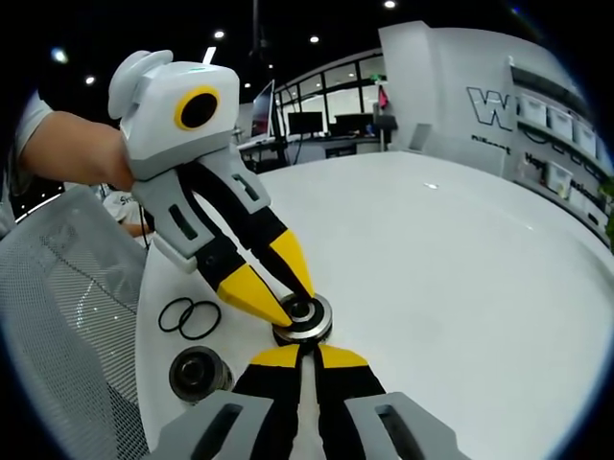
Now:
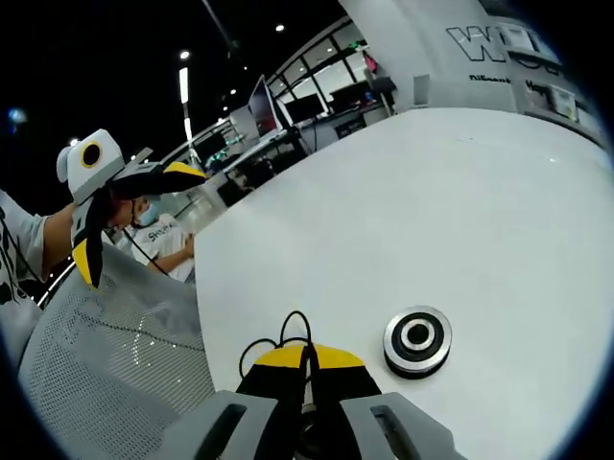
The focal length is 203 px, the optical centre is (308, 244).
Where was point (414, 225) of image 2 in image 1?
[341, 241]
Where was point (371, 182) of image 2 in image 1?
[325, 201]
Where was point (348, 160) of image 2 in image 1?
[317, 179]
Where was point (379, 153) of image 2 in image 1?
[346, 180]
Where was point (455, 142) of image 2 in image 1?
[420, 186]
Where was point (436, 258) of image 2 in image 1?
[346, 269]
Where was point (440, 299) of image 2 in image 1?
[336, 301]
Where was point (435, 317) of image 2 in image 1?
[316, 306]
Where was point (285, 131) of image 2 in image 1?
[273, 139]
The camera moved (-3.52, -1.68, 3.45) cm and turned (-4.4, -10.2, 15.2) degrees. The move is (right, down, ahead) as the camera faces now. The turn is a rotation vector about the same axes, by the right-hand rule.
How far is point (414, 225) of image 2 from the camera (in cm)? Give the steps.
Match in image 1: (341, 241)
Lens distortion: too large to triangulate
Depth by eye: about 19.0 cm
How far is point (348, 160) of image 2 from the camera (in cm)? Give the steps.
Match in image 1: (317, 179)
Lens distortion: too large to triangulate
Depth by eye: about 44.5 cm
